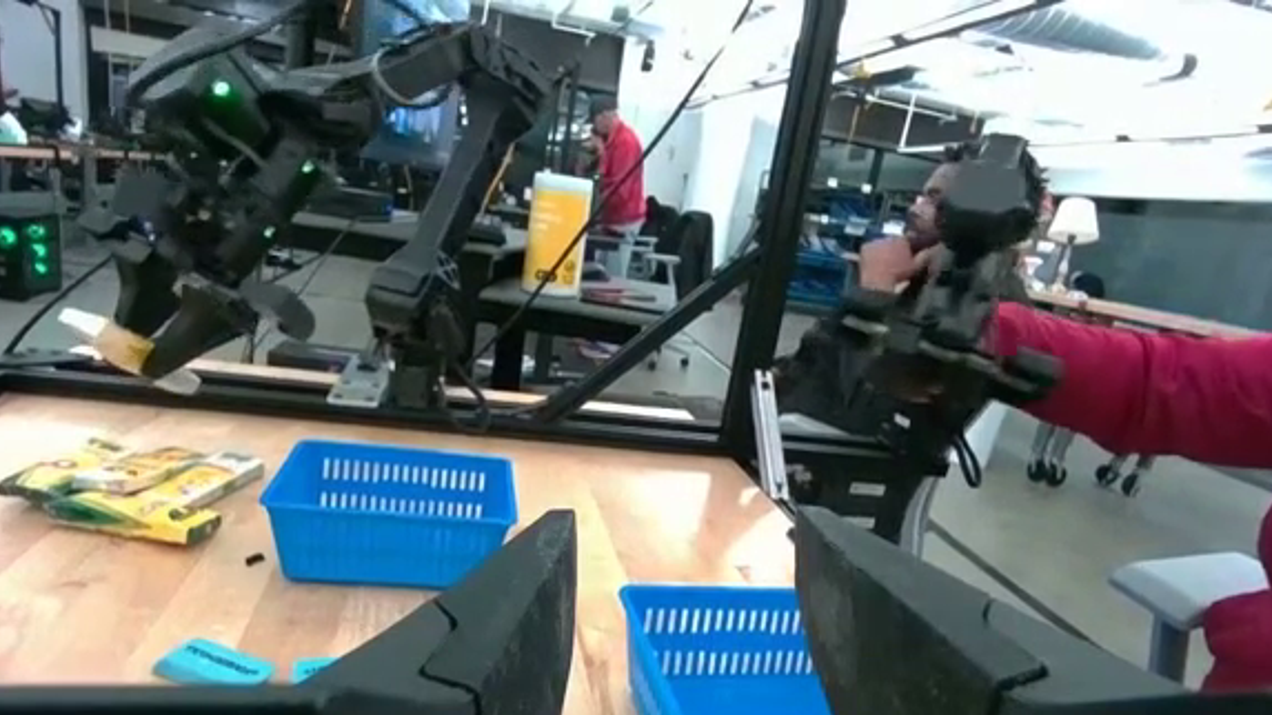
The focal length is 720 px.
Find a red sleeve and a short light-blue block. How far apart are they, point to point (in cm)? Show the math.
Red sleeve: pixel (1164, 396), depth ≈ 53.4 cm
Short light-blue block: pixel (200, 665), depth ≈ 34.5 cm
Offset across the image ≈ 62.7 cm
Depth offset = 53.4 − 34.5 = 18.9 cm
Straight-line distance = √(offset across the image² + depth offset²) = √(62.7² + 18.9²) = 65.5 cm
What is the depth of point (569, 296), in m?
1.397
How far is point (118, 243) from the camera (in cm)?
49.7
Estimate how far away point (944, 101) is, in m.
4.031
